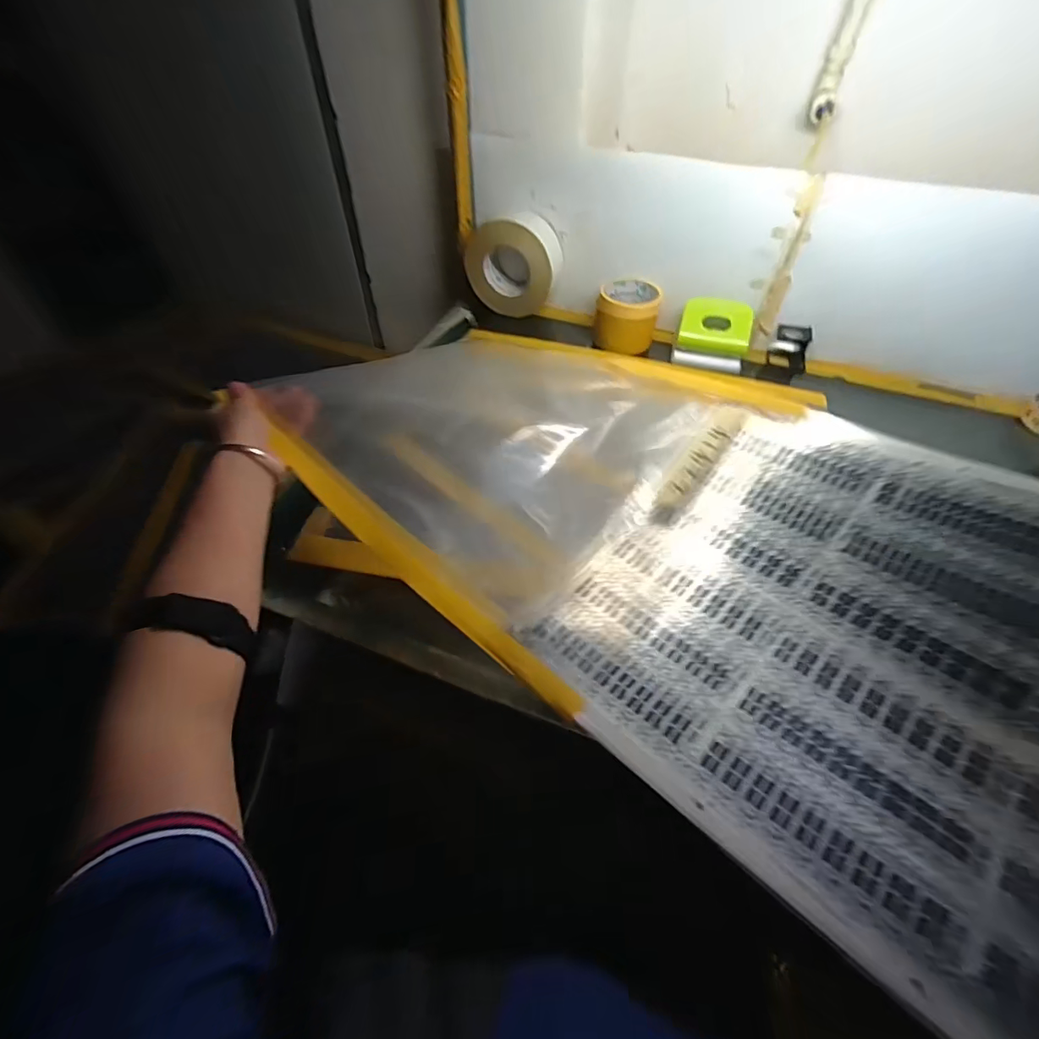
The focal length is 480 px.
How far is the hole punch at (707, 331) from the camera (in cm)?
69.8
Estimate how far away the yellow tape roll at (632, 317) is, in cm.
73.5
